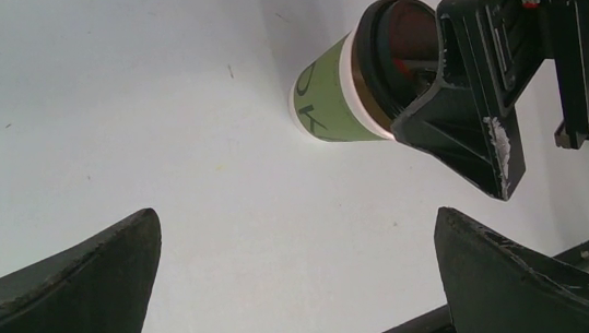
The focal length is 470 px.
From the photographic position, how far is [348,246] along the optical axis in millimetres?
396

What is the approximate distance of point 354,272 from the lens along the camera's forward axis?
398mm

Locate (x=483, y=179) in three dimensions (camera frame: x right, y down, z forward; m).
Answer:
(0.091, 0.006, 0.223)

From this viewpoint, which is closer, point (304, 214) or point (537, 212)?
point (304, 214)

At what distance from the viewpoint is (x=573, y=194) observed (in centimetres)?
54.2

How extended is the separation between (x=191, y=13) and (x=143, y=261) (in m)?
0.260

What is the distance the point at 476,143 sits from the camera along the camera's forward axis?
221 millimetres

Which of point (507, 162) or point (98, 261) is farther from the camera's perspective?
point (507, 162)

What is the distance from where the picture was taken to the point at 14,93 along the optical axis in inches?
11.57

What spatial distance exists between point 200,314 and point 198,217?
69 mm

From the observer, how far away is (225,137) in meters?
0.354

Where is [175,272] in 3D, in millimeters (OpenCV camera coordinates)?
(-83, 74, 331)

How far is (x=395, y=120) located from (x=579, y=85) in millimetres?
99

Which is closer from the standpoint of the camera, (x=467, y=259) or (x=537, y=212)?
(x=467, y=259)

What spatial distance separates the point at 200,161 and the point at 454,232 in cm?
24.4

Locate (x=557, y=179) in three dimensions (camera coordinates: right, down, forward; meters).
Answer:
(0.302, 0.015, 0.530)

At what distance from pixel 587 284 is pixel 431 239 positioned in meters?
0.365

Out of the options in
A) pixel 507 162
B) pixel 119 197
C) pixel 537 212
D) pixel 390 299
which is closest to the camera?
pixel 507 162

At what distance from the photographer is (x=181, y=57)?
0.344m

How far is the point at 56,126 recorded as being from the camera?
0.303 metres

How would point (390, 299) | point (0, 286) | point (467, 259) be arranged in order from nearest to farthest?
point (0, 286), point (467, 259), point (390, 299)

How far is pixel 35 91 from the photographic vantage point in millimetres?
299

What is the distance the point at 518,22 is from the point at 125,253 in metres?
0.158
